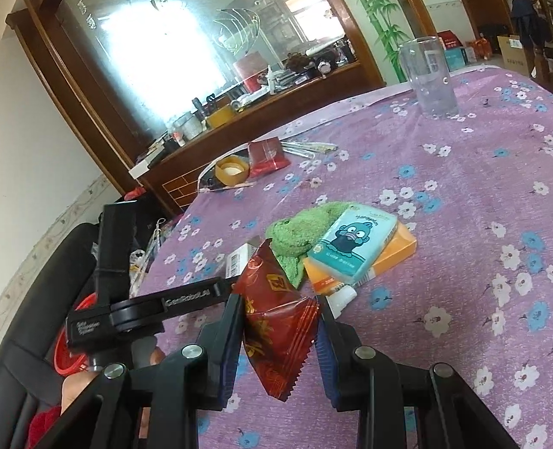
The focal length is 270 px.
The range from the camera to the surface at (384,57) is 0.784 meters.
The range from the camera to the surface at (400,400) is 0.059 meters.
The range from the camera to the surface at (170,363) is 0.073 meters.
The range from the camera to the surface at (170,351) is 0.287 meters.
